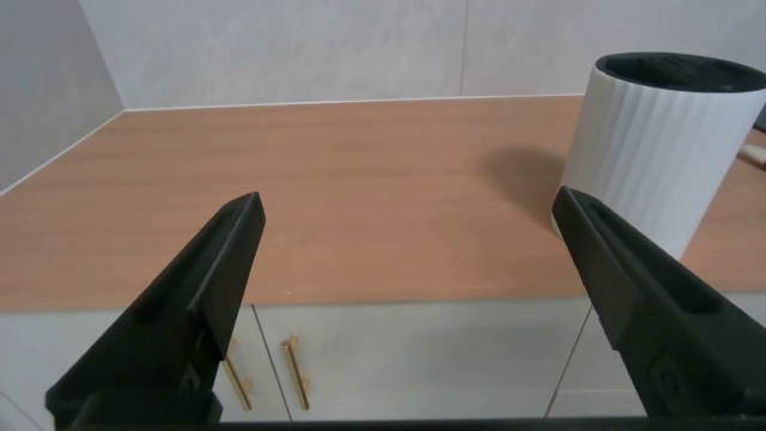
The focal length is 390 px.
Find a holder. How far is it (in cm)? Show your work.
Position in the image: (658, 143)
Edges: (586, 92), (727, 169)
Size in the image = √((727 − 586)² + (169 − 92)²) = 161 px
True size ≈ 15.2 cm
Distance from the camera = focal length × true size ÷ size in the image = 390 × 15.2 ÷ 161 = 36.8 cm
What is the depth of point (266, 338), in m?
0.471
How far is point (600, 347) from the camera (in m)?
0.517
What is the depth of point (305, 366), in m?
0.519
